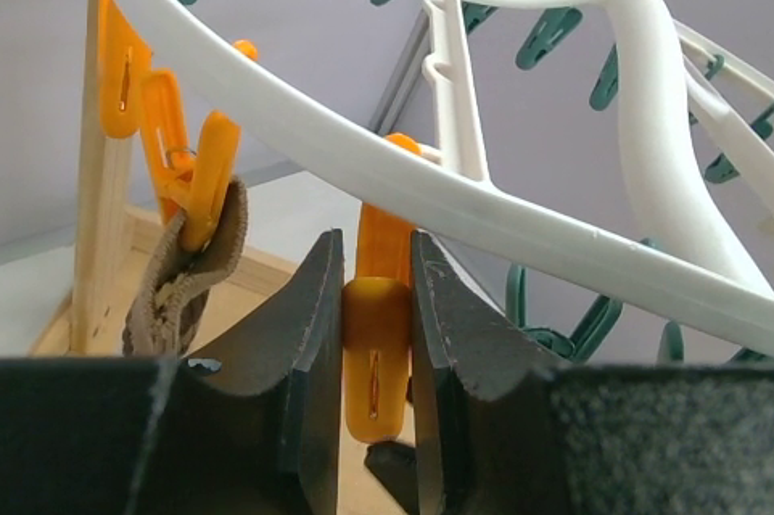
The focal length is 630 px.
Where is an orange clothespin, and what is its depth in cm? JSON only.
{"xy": [377, 341], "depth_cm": 13.8}
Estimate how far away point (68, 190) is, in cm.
62.4
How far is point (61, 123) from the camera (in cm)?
56.6
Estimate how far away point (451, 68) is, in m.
0.20
